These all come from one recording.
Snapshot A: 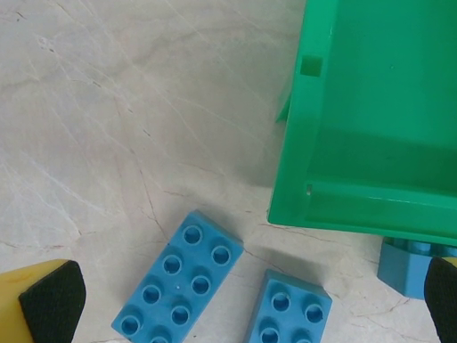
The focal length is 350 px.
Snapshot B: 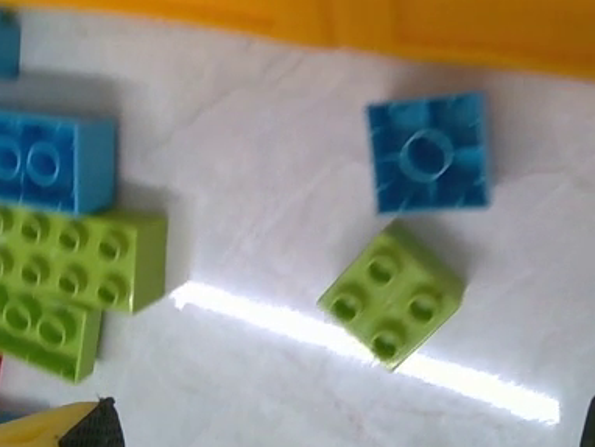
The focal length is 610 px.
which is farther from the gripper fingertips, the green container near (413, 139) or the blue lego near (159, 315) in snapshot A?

The green container.

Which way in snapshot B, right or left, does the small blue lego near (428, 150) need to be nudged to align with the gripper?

Left.

